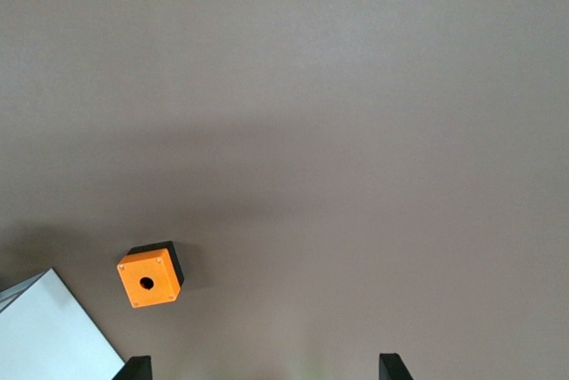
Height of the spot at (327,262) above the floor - 0.0 inches
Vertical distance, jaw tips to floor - 17.9 inches
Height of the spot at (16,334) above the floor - 5.8 inches
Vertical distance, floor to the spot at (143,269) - 2.5 inches
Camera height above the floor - 23.1 inches
